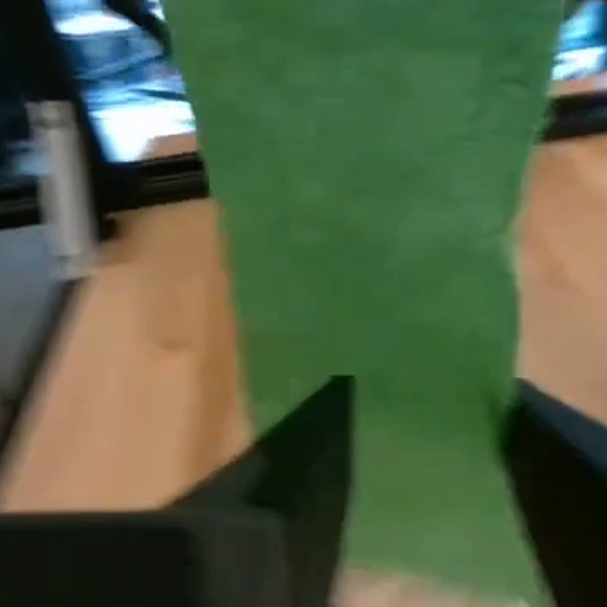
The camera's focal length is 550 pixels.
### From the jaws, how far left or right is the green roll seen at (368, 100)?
Left: 1.3cm.

